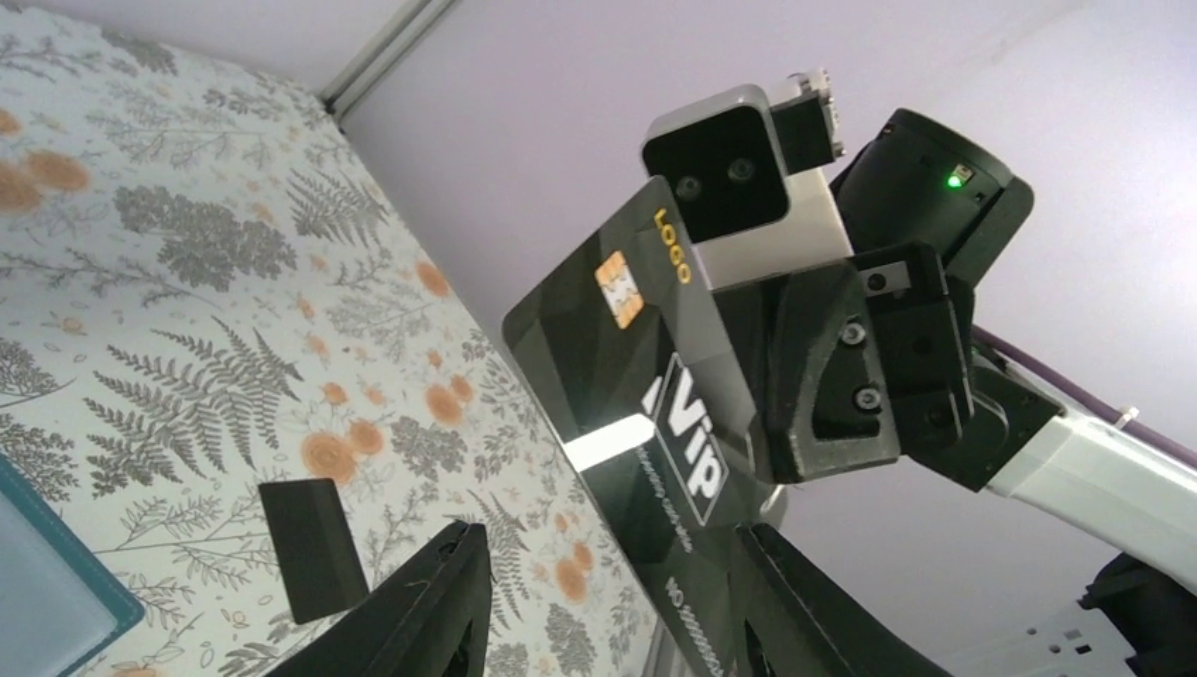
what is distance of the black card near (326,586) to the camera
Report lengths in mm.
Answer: about 356 millimetres
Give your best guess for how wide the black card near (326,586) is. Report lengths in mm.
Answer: about 47 millimetres
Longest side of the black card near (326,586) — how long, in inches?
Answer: about 3.2 inches
